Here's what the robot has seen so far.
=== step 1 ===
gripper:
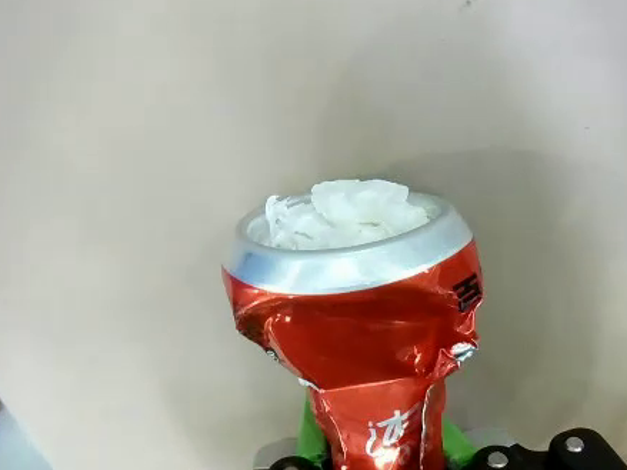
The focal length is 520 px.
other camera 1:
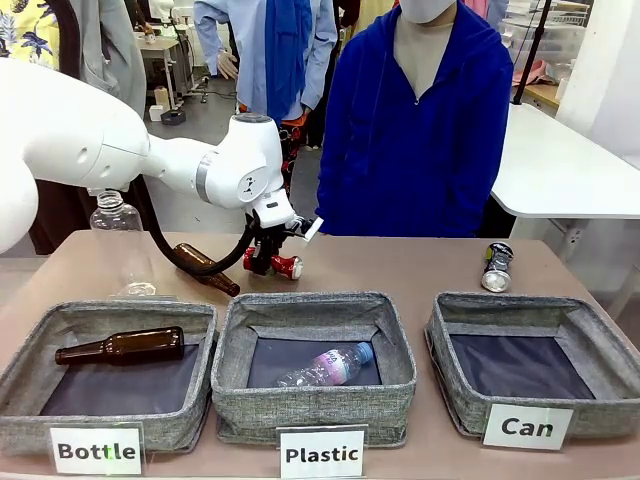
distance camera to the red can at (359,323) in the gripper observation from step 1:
0.095 m
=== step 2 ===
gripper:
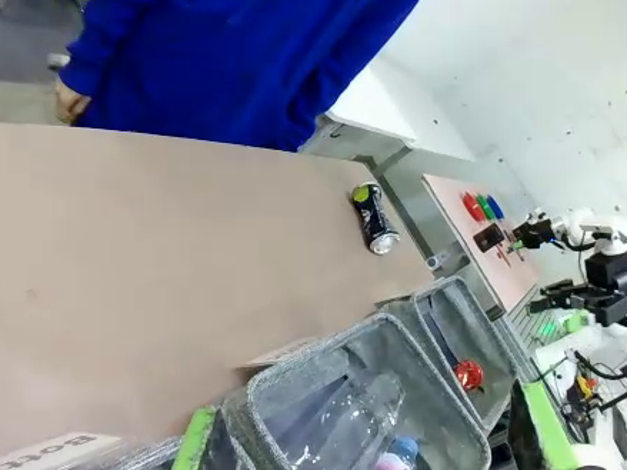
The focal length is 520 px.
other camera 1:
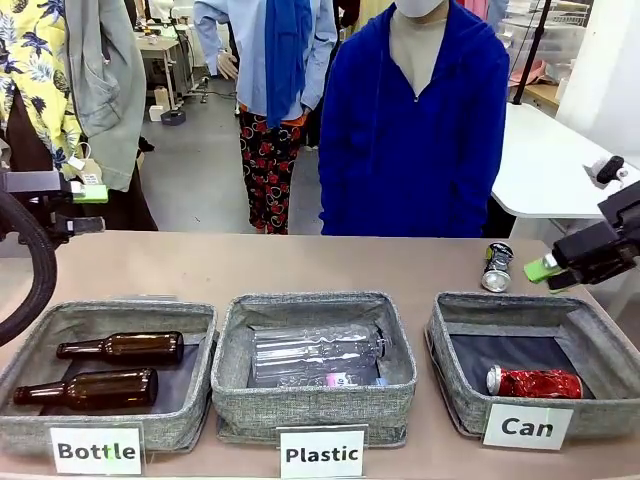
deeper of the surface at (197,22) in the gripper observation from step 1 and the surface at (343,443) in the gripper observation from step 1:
The surface at (197,22) in the gripper observation from step 1
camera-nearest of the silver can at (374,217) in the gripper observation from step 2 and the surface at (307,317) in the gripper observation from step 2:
The surface at (307,317) in the gripper observation from step 2
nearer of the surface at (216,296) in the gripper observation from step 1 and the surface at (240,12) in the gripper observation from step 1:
The surface at (240,12) in the gripper observation from step 1
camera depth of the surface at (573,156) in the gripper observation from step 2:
2.994 m
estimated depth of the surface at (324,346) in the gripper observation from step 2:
0.500 m
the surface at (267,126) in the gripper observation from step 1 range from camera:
0.136 m
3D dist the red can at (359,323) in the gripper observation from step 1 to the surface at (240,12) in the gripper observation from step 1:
0.086 m
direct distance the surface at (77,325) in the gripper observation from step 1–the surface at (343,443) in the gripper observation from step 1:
0.116 m
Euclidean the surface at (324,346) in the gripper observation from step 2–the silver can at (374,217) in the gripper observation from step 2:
0.440 m
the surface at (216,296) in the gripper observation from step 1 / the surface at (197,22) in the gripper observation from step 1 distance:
0.080 m
